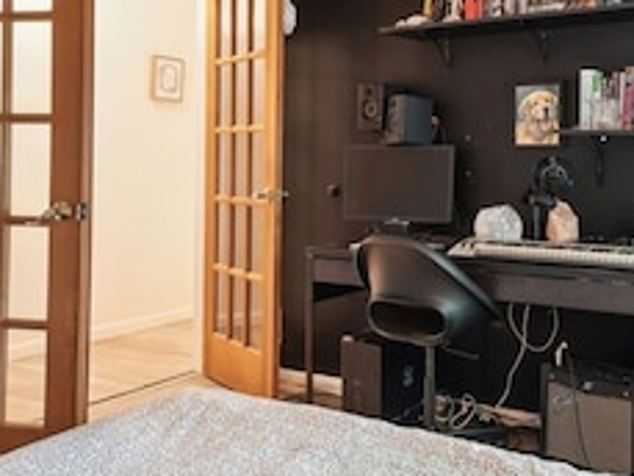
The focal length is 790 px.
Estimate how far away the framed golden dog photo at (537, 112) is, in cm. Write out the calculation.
Endpoints: (537, 83), (537, 148)
Actual span ≈ 25.5 cm
Span in pixels = 148 − 83 = 65 px
Distance = focal length × actual span / span in pixels = 790 × 25.5 / 65 = 309.9 cm
